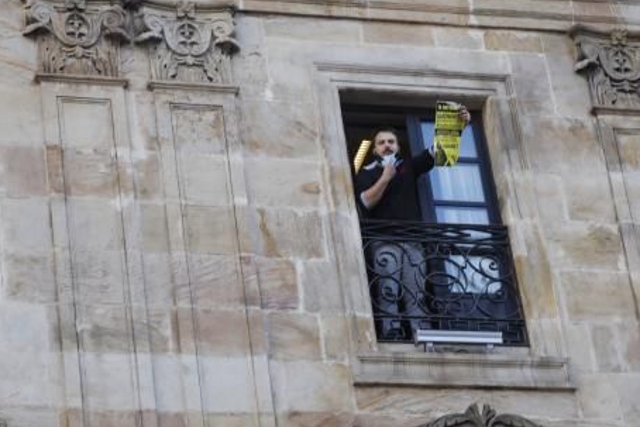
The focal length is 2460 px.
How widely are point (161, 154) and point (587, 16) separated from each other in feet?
12.0

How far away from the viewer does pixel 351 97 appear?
57.8 feet

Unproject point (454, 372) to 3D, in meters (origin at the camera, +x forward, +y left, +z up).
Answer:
(16.15, -0.89, -1.05)

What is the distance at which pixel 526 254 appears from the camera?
16952 millimetres

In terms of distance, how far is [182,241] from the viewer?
16.2m

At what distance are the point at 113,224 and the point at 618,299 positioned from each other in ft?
11.5

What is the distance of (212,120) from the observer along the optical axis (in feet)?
55.6

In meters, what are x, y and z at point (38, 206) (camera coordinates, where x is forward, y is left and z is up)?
(16.21, 1.85, 0.05)

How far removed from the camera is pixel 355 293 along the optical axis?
16.4 meters

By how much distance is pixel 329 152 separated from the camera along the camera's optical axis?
17077 millimetres

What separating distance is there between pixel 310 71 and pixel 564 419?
3.20 metres

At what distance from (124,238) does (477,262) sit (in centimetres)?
250

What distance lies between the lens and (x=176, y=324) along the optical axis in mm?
15862

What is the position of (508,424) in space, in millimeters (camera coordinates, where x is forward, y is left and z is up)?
(15864, -1217, -1367)

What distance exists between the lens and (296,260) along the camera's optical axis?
648 inches

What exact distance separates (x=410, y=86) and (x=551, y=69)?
3.62ft

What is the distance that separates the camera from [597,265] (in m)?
17.0

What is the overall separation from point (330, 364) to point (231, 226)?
1.21 m
